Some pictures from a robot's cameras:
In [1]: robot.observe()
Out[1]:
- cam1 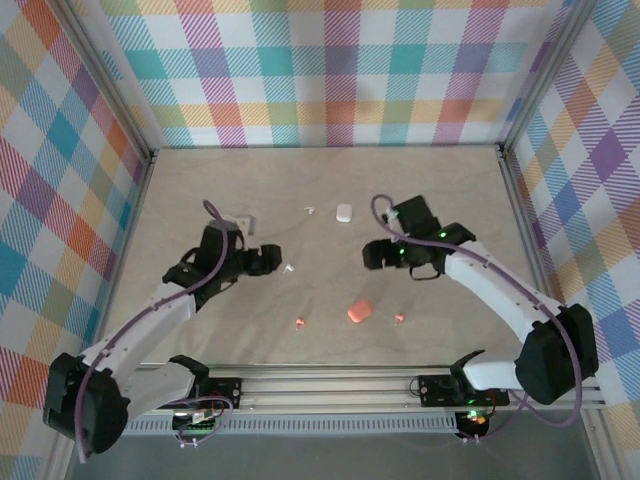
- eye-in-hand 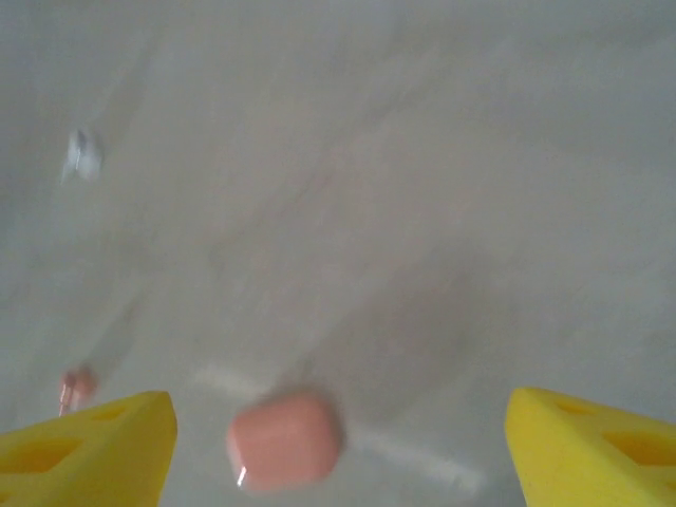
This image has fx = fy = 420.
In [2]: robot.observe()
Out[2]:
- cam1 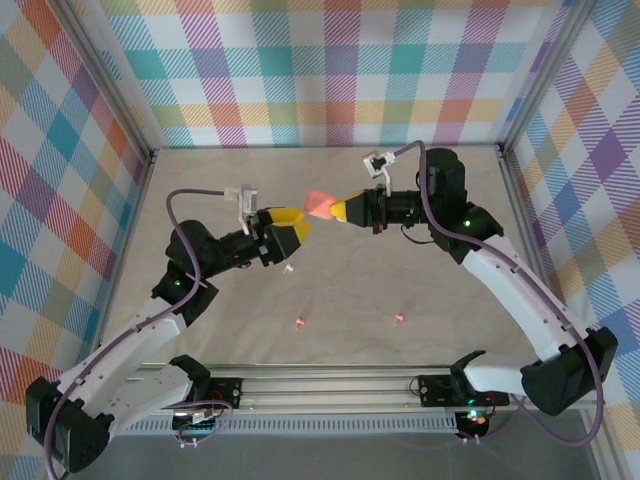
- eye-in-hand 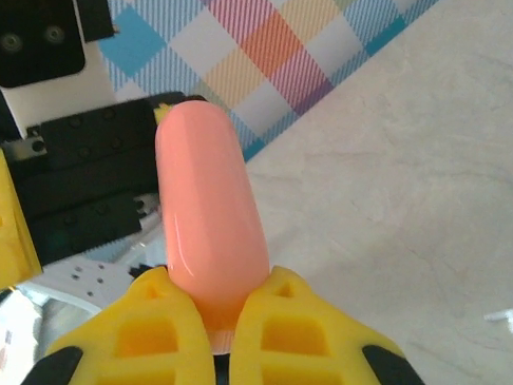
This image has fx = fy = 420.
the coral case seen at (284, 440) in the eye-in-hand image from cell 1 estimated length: 0.066 meters
